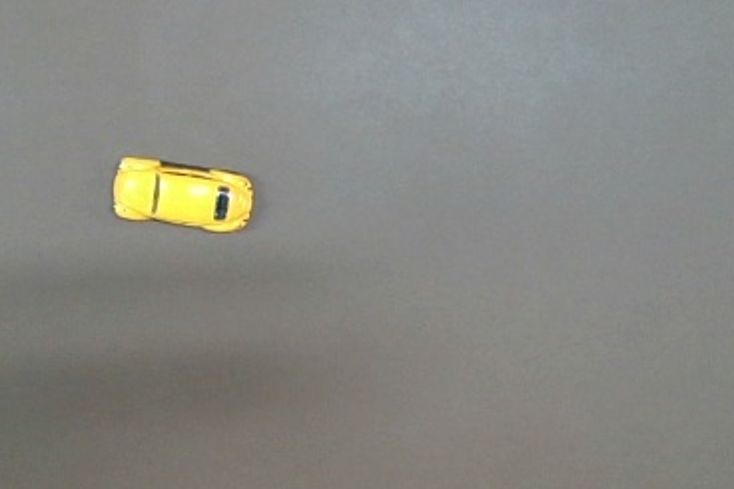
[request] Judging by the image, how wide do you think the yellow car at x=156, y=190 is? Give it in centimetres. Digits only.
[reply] 4.3
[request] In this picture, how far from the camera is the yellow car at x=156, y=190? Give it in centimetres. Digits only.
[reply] 56.2
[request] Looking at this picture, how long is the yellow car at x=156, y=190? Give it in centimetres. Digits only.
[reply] 10.2
